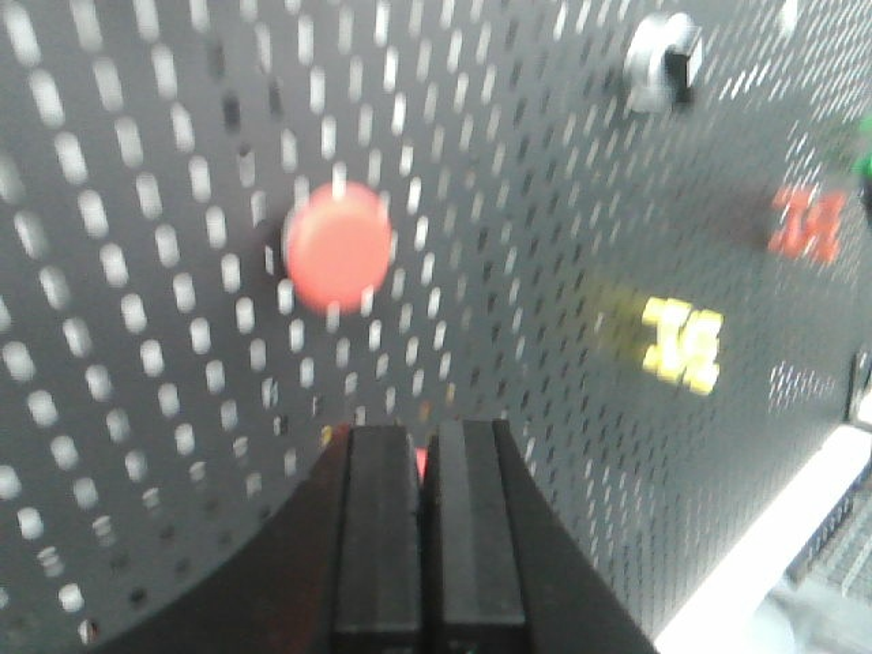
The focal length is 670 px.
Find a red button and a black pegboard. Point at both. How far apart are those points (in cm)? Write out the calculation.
Red button: pixel (337, 245), depth ~ 21.6 cm
Black pegboard: pixel (549, 207), depth ~ 32.3 cm
Difference across the image ~ 9.3 cm
Depth difference = 32.3 - 21.6 = 10.7 cm
Distance = sqrt(difference across the image**2 + depth difference**2) = sqrt(9.3**2 + 10.7**2) = 14.2 cm
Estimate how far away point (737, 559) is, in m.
0.600
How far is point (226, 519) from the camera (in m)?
0.243
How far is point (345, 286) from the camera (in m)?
0.222
